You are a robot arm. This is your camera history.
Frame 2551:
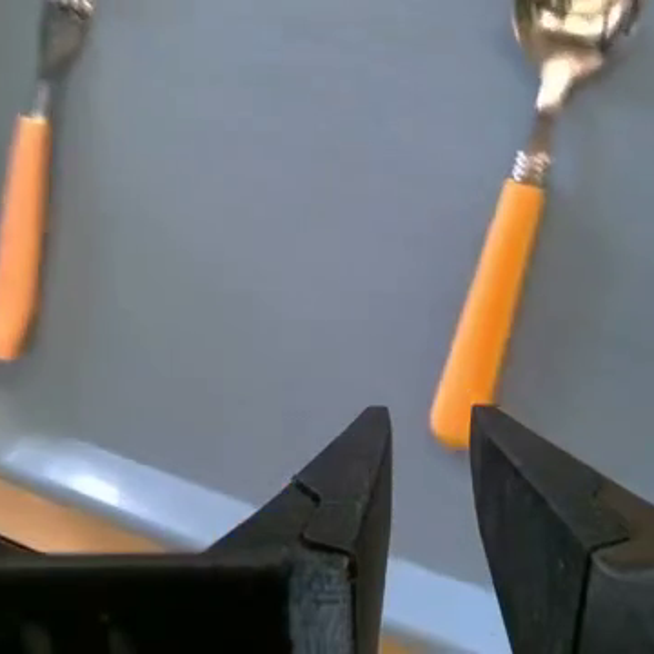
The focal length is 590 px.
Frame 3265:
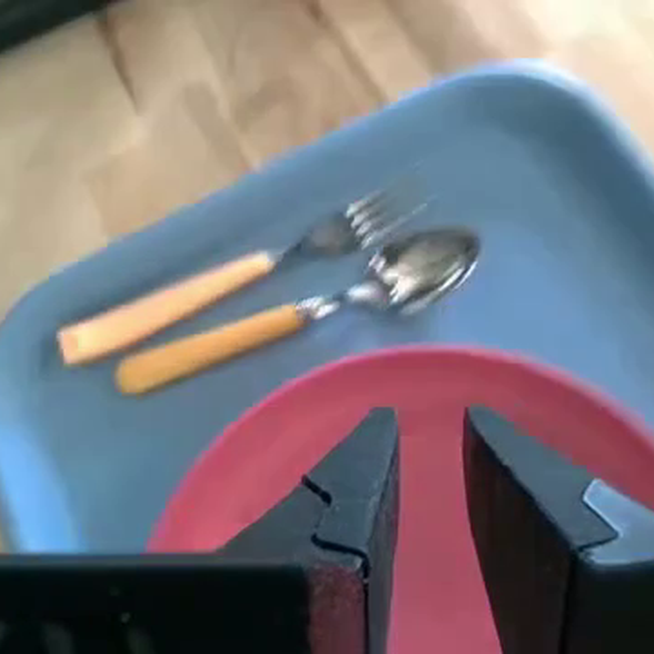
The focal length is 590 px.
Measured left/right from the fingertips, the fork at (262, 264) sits 0.07 m left.
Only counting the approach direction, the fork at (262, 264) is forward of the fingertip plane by 0.20 m.
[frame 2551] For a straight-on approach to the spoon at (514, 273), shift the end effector 0.04 m right and 0.00 m up.
